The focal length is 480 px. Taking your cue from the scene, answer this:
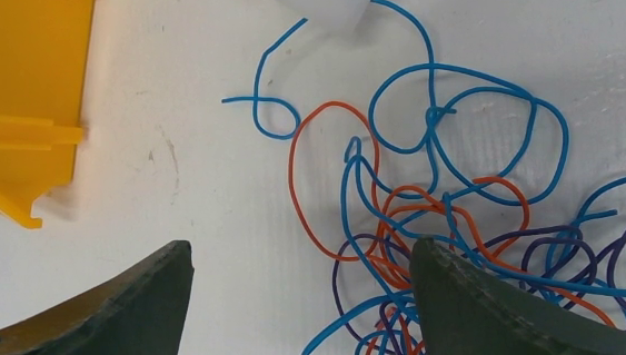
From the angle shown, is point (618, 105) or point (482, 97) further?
point (482, 97)

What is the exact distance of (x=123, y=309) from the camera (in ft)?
0.302

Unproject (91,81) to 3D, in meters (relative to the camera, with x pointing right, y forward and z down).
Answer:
(-0.134, 0.290, -0.058)

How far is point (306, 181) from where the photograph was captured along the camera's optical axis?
222 mm

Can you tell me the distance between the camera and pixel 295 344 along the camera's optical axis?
226 mm

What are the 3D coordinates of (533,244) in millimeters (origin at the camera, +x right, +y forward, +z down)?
(81, 177, 25)

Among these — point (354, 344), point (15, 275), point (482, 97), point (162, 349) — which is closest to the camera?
point (162, 349)

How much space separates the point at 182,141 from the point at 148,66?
1.95 inches

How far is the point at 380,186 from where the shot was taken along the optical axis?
0.666 feet

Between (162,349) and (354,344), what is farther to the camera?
(354,344)

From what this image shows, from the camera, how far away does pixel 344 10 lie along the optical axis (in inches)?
7.07

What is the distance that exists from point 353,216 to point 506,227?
63 mm

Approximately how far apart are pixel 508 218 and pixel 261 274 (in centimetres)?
11.7

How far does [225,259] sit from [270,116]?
77 millimetres

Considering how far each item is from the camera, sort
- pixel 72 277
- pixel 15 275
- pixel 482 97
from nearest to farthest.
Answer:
pixel 482 97, pixel 72 277, pixel 15 275

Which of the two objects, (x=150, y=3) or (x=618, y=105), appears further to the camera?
(x=150, y=3)

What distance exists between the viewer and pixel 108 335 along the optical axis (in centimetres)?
8.5

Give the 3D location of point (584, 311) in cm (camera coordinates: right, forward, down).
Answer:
(9.6, 16.9, 4.7)

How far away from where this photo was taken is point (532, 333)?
0.075 metres

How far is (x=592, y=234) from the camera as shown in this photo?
16.9cm

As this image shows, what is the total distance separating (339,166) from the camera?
214 millimetres

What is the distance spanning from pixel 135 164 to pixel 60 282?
10.4 cm
